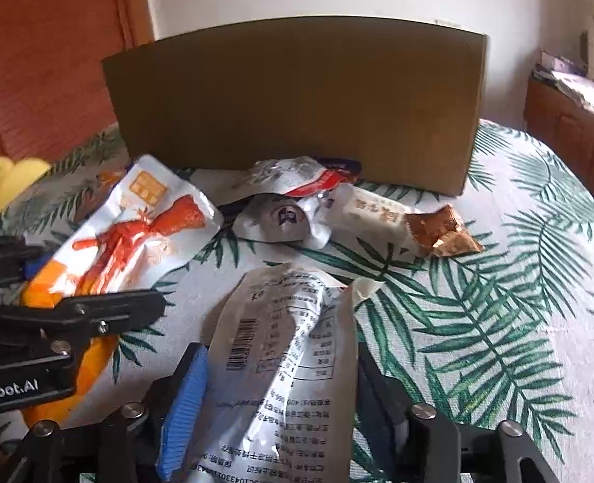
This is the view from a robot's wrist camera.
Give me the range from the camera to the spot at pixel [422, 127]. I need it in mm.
187
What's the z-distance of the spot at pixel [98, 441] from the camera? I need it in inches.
2.2
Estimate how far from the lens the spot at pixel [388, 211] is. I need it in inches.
6.7
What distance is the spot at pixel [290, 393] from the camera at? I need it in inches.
3.8
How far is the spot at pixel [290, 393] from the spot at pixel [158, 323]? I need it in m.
0.079
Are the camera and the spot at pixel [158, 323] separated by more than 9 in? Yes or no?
No
